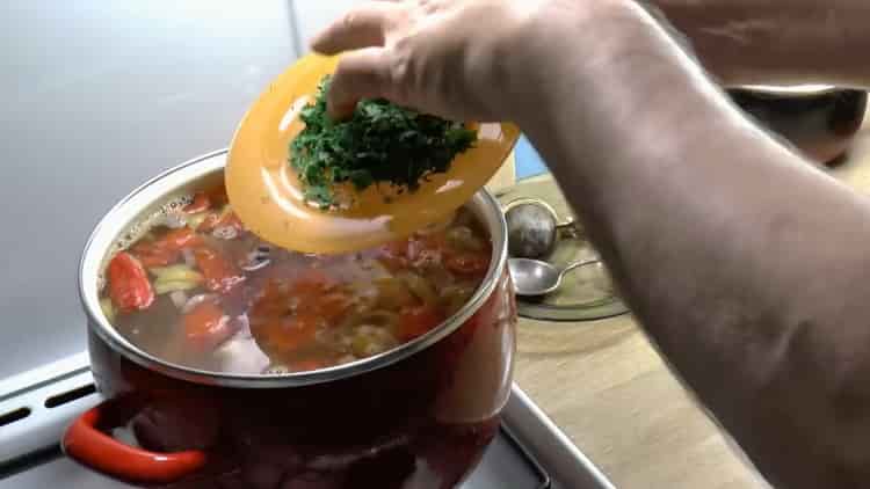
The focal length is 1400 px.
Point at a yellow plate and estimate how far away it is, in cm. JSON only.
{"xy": [369, 210], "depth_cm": 75.4}
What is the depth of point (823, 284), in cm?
53.7
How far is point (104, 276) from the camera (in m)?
0.782
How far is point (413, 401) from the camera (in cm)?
69.8
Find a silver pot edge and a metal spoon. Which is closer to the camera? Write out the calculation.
Silver pot edge: at (193, 181), depth ≈ 84.0 cm
Metal spoon: at (539, 275), depth ≈ 96.5 cm
Comparison: 84.0 < 96.5
Answer: silver pot edge
